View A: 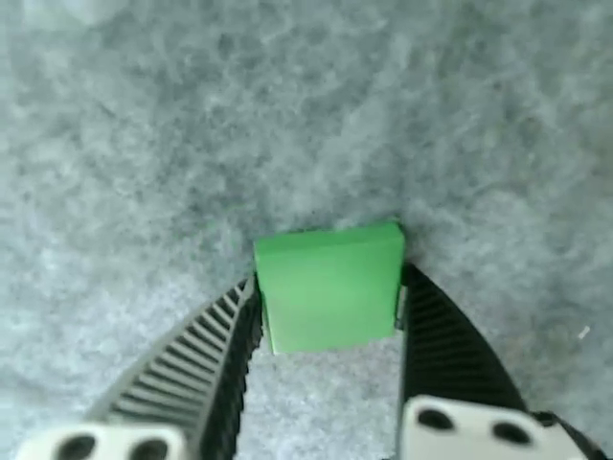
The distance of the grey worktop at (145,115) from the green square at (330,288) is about 6.0 centimeters.
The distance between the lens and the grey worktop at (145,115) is 8.8 centimeters.
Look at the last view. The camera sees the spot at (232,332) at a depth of 9.8 centimeters.
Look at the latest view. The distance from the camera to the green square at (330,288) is 11.1 centimeters.
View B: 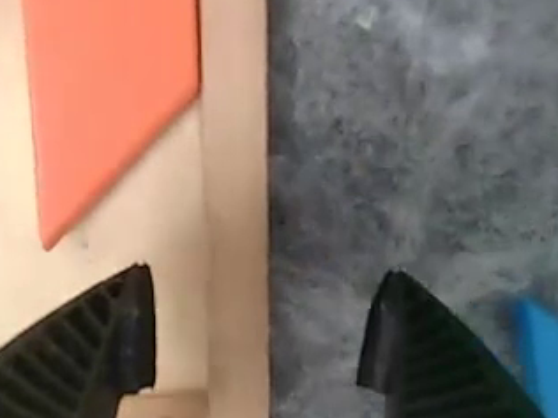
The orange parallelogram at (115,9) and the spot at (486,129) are 6.4 centimeters apart.
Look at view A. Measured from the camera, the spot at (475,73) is 9.1 centimeters away.
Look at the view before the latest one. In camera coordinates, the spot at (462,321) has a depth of 10.2 centimeters.
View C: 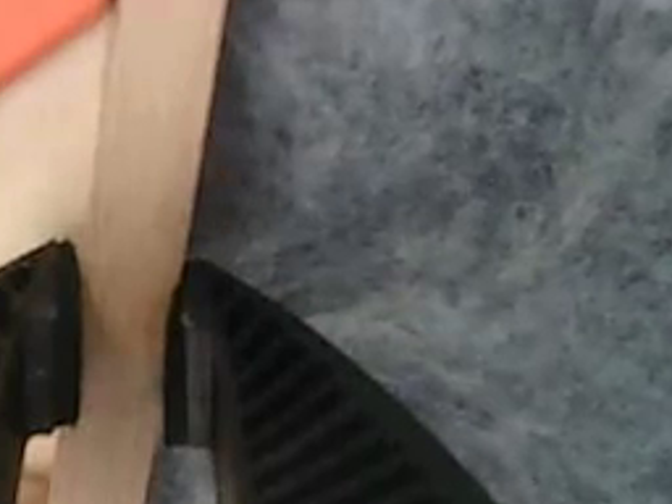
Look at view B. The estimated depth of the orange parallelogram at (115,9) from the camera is 11.5 centimeters.
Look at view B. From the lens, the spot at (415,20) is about 12.8 centimeters away.
